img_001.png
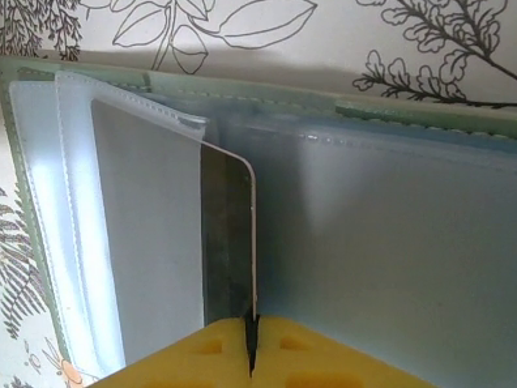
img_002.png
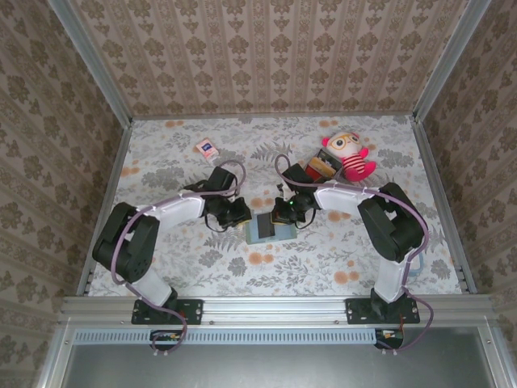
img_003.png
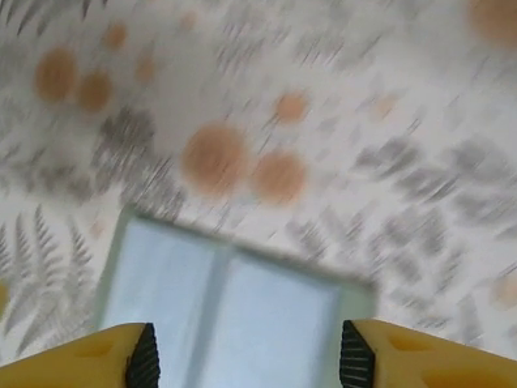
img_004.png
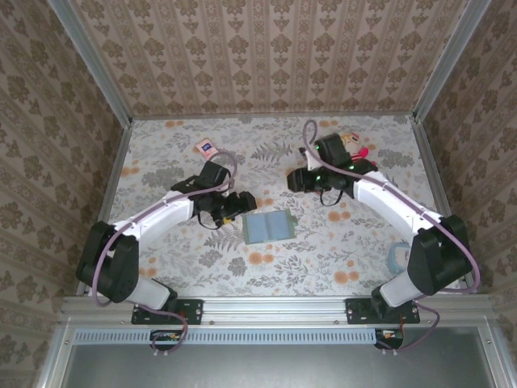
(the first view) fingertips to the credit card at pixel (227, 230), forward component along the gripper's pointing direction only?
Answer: Around 12 mm to go.
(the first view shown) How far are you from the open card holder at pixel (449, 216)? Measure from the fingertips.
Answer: 42 mm.
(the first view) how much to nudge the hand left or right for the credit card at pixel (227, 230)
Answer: I'd say 4 mm left.
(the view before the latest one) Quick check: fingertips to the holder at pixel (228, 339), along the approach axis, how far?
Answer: 129 mm forward.
